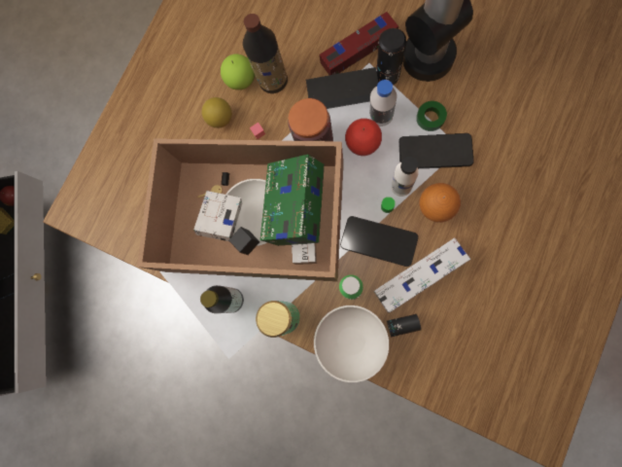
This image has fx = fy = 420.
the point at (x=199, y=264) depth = 90.7 cm
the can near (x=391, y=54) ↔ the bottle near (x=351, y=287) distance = 46.1 cm
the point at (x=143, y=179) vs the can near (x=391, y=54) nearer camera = the can near (x=391, y=54)
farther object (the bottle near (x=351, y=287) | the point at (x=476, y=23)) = the point at (x=476, y=23)
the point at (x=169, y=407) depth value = 155.4 cm
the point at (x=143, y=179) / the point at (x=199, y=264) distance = 24.6 cm
